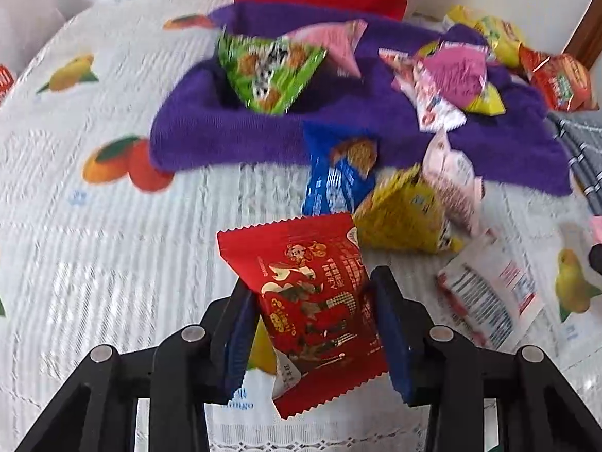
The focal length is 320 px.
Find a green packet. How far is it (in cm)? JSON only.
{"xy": [268, 73], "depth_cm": 22.2}
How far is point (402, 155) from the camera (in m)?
0.22
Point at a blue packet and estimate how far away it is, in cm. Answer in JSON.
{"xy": [342, 154], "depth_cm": 20.1}
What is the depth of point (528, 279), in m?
0.18
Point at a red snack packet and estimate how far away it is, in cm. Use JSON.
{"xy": [305, 271], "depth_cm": 10.2}
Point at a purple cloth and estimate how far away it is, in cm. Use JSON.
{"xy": [202, 124], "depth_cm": 19.3}
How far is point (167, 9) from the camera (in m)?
0.35
